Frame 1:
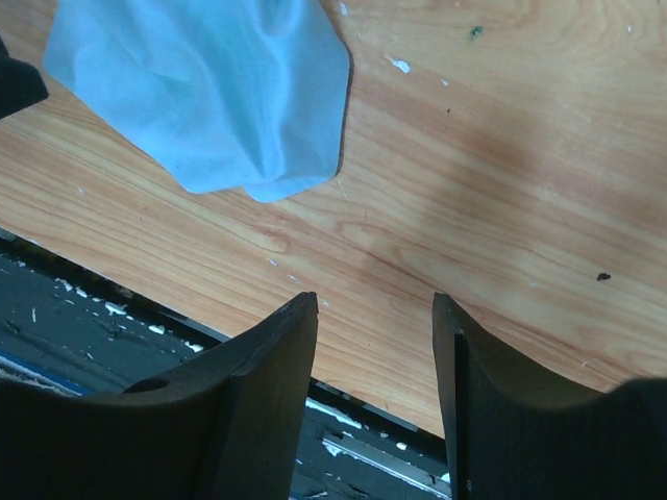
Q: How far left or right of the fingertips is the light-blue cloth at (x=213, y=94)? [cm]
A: left 6.0
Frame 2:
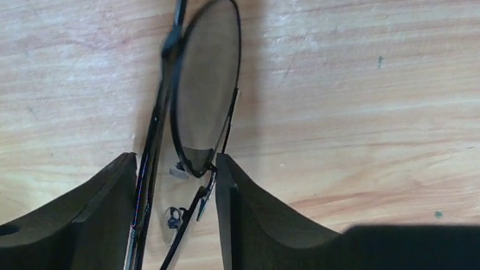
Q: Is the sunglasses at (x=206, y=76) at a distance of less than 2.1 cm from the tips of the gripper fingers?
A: no
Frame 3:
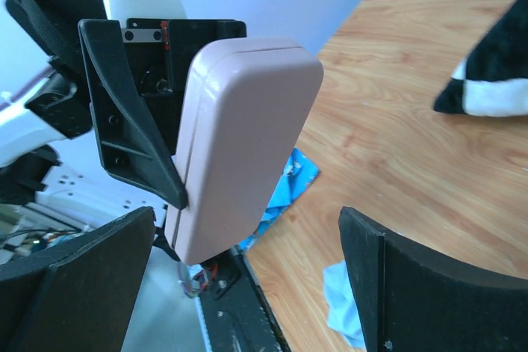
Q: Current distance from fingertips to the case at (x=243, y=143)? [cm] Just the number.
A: 3.7
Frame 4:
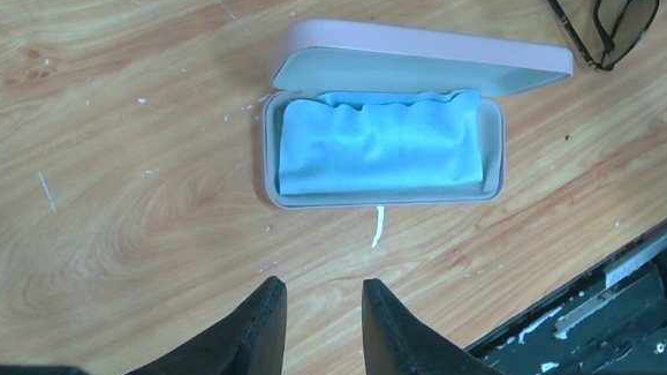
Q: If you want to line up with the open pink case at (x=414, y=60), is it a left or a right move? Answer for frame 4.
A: right
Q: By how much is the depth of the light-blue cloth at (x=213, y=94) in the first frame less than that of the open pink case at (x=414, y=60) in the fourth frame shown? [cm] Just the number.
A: 7.5
